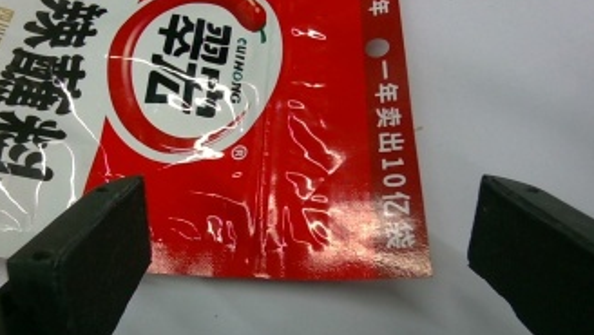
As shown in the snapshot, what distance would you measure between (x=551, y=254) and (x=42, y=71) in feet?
0.52

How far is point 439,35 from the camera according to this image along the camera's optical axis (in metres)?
0.15

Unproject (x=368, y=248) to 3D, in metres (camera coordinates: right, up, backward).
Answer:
(0.019, -0.022, -0.107)

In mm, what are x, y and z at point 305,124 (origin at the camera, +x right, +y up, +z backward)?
(2, 14, -129)

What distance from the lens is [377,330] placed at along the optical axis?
0.11m

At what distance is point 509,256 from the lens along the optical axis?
8.1cm

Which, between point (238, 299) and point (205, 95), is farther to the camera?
point (205, 95)

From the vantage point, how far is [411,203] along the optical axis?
11.1cm

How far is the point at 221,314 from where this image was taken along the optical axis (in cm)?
10.6

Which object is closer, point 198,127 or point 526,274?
point 526,274

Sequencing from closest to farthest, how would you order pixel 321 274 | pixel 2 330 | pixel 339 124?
1. pixel 2 330
2. pixel 321 274
3. pixel 339 124

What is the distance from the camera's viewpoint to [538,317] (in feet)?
0.25

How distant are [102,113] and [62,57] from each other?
0.03 m

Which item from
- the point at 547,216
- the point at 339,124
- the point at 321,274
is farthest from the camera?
the point at 339,124

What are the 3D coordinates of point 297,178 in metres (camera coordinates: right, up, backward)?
(0.000, -0.003, -0.120)

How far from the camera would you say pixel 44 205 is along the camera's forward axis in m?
0.11

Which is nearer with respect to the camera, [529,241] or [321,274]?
[529,241]

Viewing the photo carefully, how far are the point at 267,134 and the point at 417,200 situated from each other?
1.98 inches

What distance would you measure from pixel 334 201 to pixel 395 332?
3.9cm

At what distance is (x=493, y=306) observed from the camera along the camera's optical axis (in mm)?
111

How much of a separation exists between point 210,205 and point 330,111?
4.9 centimetres

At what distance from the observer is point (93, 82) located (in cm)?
13.5

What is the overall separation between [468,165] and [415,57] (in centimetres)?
4.7
